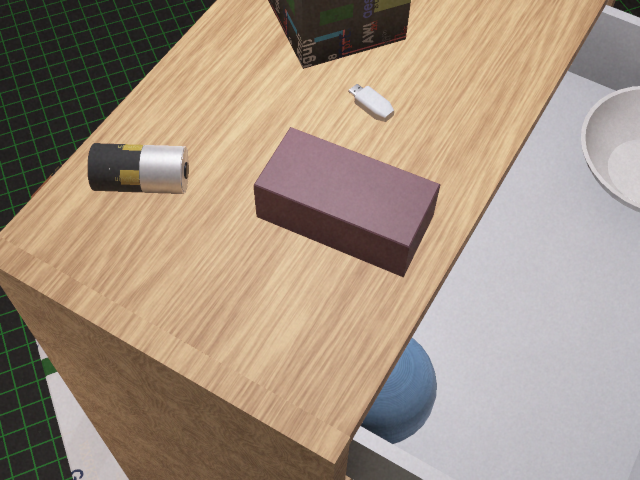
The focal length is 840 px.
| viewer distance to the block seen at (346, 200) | 42.7 centimeters. |
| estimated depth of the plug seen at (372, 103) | 49.0 centimeters. |
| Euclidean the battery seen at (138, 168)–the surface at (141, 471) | 36.3 centimeters. |
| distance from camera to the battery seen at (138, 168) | 44.6 centimeters. |
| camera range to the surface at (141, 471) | 71.7 centimeters. |
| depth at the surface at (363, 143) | 48.5 centimeters. |
